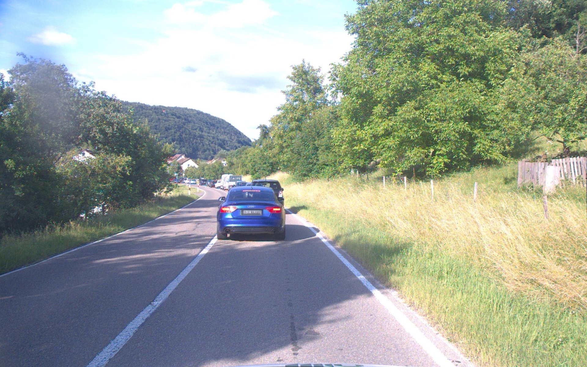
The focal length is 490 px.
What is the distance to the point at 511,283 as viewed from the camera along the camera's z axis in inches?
262

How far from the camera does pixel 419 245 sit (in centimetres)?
999

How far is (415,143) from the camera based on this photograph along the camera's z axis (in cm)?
2443

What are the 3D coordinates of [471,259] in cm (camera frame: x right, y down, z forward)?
(317, 137, 902)

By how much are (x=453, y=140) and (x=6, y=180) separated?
18.4 meters

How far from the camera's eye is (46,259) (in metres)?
9.91

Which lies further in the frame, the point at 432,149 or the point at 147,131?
the point at 147,131

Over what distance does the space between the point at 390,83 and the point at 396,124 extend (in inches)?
77.5

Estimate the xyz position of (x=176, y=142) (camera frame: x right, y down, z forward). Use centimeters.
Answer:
(-815, -246, 3312)

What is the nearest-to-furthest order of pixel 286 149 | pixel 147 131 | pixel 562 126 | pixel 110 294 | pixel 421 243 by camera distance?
1. pixel 110 294
2. pixel 421 243
3. pixel 562 126
4. pixel 147 131
5. pixel 286 149

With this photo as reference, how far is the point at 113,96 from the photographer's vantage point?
25.2 meters

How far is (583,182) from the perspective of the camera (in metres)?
15.7

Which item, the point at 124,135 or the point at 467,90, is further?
the point at 124,135

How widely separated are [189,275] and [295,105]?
52919 millimetres

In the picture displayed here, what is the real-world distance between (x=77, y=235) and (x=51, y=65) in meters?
17.0

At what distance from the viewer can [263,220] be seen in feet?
40.3

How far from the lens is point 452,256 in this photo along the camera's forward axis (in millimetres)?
8837

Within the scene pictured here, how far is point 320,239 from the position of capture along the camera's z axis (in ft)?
43.8

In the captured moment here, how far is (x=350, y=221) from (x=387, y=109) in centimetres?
991

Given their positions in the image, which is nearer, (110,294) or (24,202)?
(110,294)

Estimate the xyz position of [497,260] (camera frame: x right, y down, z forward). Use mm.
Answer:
(2771, 1057, 6854)

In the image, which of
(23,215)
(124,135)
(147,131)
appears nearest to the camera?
(23,215)

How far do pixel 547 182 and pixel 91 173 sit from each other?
57.3ft
